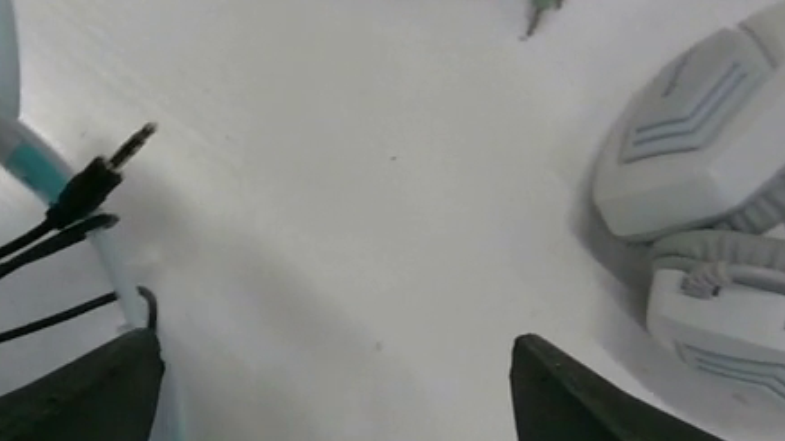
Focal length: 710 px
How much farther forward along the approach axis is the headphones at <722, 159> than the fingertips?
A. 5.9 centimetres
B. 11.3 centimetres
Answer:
B.
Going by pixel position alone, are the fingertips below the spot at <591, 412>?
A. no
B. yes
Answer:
A.
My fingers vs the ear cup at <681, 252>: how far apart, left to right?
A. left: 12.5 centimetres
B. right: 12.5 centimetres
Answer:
B.
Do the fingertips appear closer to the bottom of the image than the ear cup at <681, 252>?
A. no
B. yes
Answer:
B.
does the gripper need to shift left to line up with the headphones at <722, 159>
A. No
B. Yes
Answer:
A.
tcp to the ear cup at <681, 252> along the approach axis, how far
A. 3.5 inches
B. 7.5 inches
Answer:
A.
